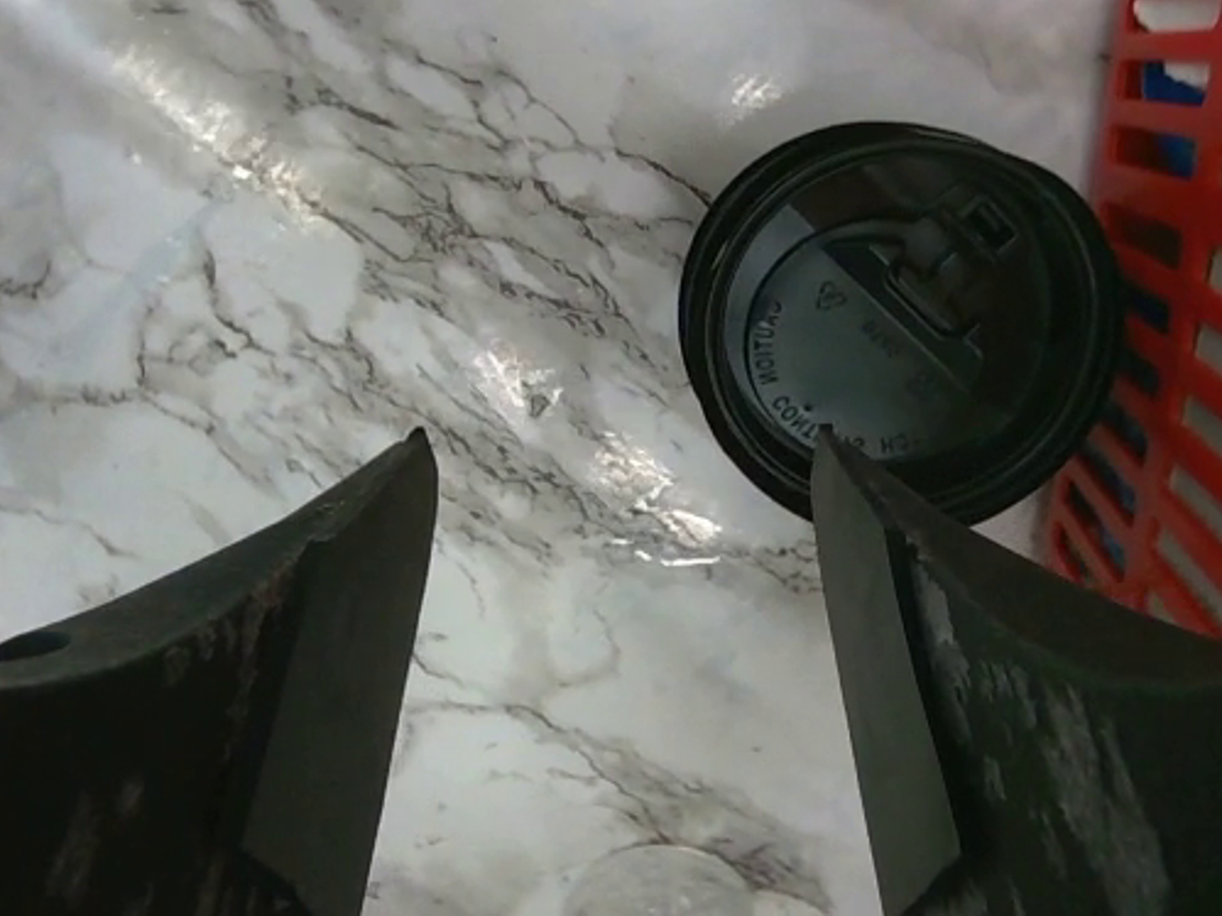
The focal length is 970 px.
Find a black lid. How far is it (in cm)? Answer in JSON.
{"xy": [895, 285], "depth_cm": 21.8}
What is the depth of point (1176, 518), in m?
0.189
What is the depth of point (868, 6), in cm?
23.2
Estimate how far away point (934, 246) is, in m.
0.216
